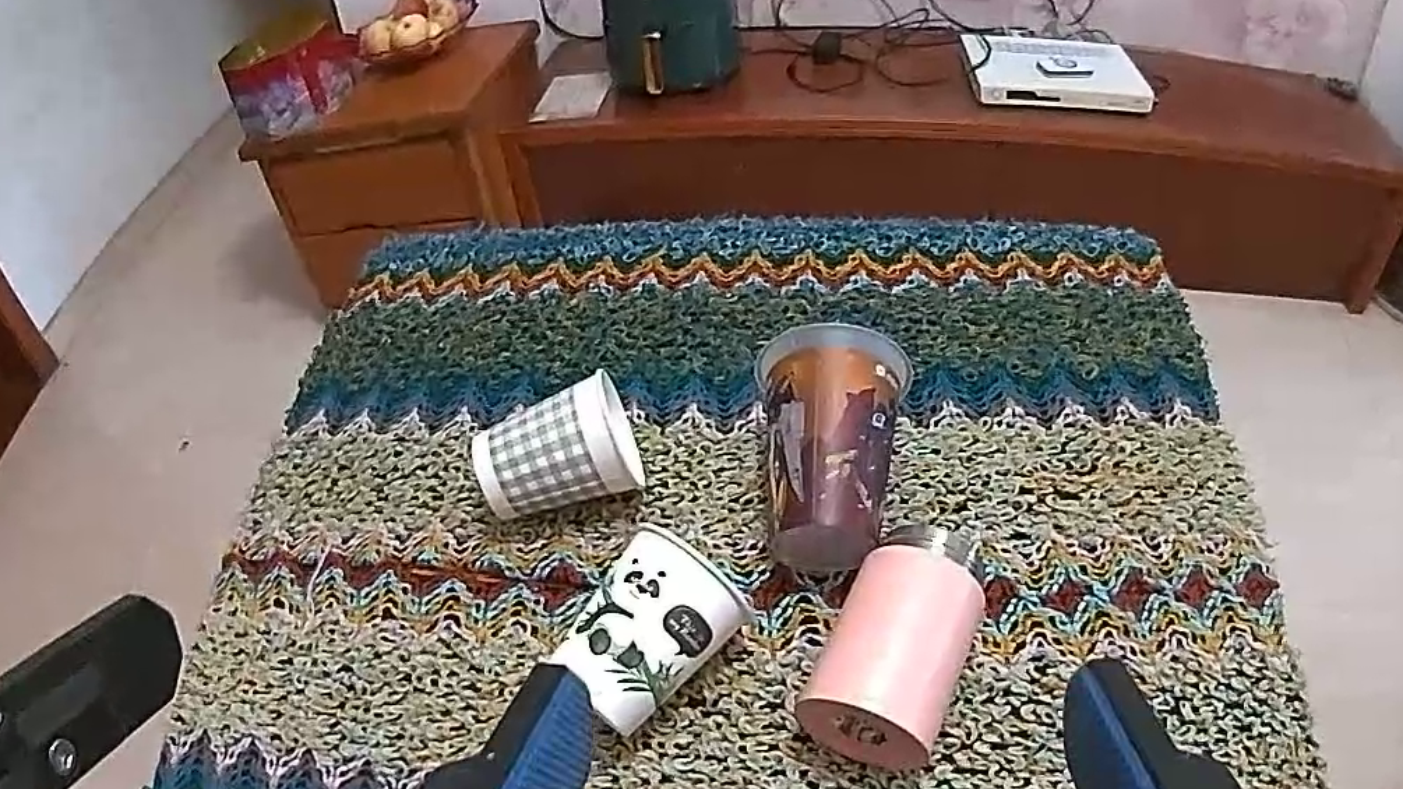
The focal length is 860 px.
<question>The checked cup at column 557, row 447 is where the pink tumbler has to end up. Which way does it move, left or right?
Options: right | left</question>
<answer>left</answer>
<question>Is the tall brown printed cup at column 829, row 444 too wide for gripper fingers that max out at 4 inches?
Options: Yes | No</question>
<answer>No</answer>
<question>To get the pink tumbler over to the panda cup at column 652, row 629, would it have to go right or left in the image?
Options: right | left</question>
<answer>left</answer>
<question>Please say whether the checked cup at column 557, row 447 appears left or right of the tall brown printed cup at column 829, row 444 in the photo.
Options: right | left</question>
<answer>left</answer>
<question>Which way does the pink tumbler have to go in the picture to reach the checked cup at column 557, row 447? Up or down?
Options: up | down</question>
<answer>up</answer>
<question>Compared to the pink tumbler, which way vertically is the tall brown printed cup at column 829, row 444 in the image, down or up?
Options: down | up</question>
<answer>up</answer>
